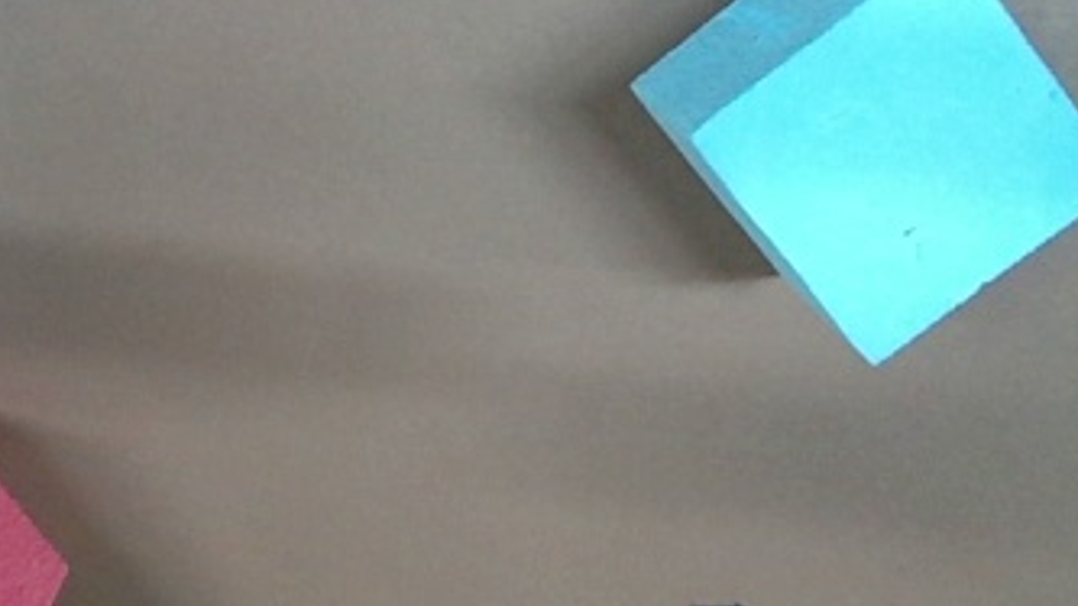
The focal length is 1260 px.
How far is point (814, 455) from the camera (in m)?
0.309
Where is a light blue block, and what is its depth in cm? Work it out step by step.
Location: (875, 144)
Edges: (749, 235), (1014, 23)
Apparent size = sqrt((1014 - 749)^2 + (235 - 23)^2) = 339 px
Actual size: about 6.1 cm
Distance from the camera = focal length * actual size / apparent size = 1260 * 6.1 / 339 = 22.7 cm
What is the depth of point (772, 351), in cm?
30.3
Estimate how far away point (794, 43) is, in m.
0.233
